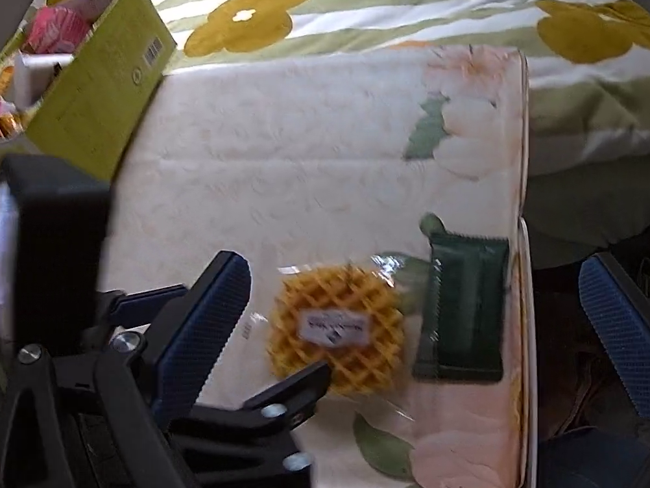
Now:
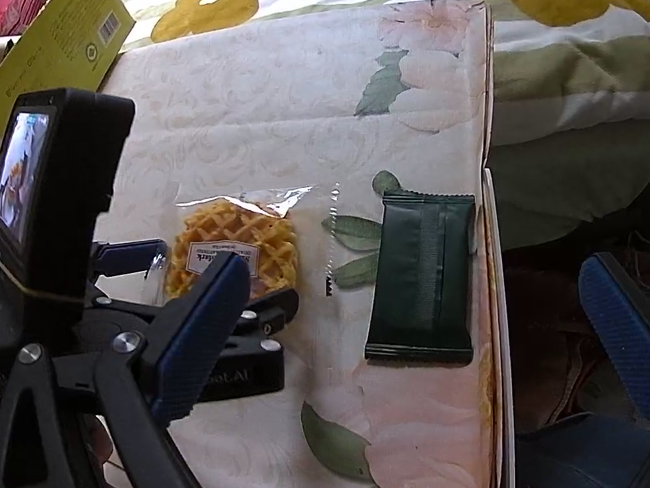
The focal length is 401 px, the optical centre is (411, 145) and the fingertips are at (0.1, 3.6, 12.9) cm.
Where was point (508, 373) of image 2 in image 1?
[535, 391]
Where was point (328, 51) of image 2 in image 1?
[374, 94]
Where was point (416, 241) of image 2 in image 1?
[458, 278]
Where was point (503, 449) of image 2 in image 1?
[527, 452]
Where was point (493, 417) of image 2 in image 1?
[521, 426]
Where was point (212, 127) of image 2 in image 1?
[266, 162]
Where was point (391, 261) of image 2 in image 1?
[436, 295]
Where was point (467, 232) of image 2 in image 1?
[502, 271]
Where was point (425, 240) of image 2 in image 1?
[466, 277]
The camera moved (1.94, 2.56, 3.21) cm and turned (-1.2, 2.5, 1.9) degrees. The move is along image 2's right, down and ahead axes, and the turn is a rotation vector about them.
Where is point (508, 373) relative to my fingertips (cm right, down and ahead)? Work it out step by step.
In image 1: (535, 391)
Lens distortion: too large to triangulate
Depth by eye ≈ 13.7 cm
Right of the camera ≈ 3.9 cm
Down from the camera ≈ 9.1 cm
From the fingertips = (right, down, depth) - fingertips = (3.9, 9.1, 13.7) - (0.1, 3.6, 12.9) = (3.8, 5.5, 0.8) cm
Between the fingers? no
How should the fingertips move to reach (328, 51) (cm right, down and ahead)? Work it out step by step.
In image 1: (374, 94)
Lens distortion: too large to triangulate
Depth by eye ≈ 32.1 cm
Right of the camera ≈ -6.9 cm
Down from the camera ≈ -7.8 cm
From the fingertips = (right, down, depth) - fingertips = (-6.9, -7.8, 32.1) - (0.1, 3.6, 12.9) = (-7.0, -11.4, 19.2) cm
Between the fingers? no
